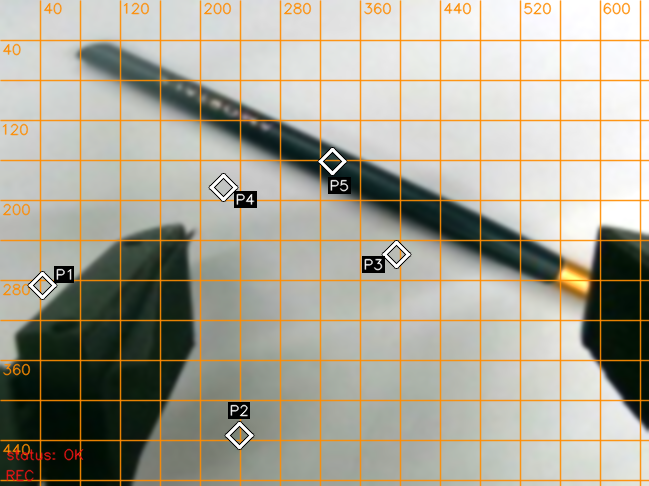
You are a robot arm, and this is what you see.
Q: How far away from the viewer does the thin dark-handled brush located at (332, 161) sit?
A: 11.8 cm
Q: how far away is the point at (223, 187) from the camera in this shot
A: 11.6 cm
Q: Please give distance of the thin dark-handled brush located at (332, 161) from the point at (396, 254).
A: 2.6 cm
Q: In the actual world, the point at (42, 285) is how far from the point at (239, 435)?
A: 5.1 cm
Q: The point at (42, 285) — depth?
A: 11.1 cm
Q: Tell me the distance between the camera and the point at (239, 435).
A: 12.2 cm
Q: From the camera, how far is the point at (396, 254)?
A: 12.6 cm
